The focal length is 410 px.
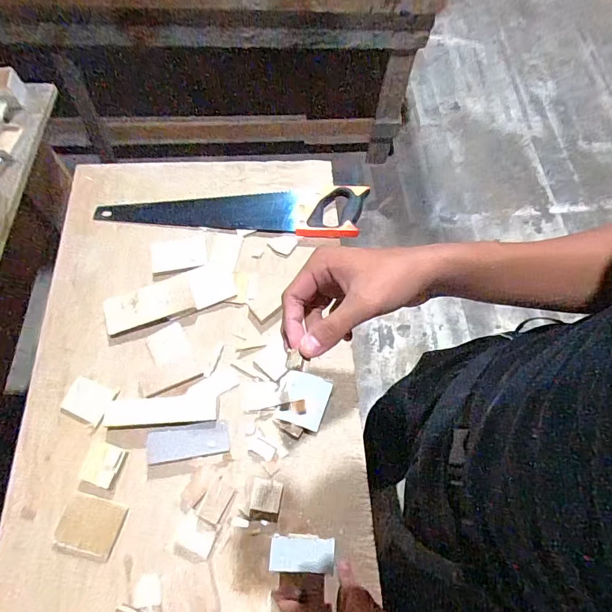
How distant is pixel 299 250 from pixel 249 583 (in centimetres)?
53.2

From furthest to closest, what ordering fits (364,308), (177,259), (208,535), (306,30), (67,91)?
(67,91) → (306,30) → (177,259) → (208,535) → (364,308)

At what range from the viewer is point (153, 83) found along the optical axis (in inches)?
57.04

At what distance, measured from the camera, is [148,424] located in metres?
0.623

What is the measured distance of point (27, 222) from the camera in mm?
957

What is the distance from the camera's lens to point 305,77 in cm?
150.5

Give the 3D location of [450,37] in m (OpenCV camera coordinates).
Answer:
(0.719, -1.331, 2.057)

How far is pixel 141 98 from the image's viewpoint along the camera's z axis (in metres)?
1.497

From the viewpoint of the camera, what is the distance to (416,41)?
4.610 feet

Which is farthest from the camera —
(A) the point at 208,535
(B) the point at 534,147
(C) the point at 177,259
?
(B) the point at 534,147

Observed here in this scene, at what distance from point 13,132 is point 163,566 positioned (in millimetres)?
827

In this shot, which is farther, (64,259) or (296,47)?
(296,47)

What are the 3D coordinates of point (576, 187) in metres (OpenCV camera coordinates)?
(1.177, -0.516, 1.802)

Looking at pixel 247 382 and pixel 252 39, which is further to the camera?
pixel 252 39

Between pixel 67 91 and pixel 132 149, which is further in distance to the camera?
pixel 132 149

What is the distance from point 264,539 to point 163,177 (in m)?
0.676

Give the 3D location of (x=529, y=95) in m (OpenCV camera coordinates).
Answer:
(1.086, -1.021, 2.013)

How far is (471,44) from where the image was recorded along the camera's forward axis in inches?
82.82

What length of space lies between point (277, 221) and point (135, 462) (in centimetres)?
50.0

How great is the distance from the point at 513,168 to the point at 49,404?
1.929 m

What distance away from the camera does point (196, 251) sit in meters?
0.750

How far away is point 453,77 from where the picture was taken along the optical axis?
79.16 inches

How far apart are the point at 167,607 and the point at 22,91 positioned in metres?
0.975
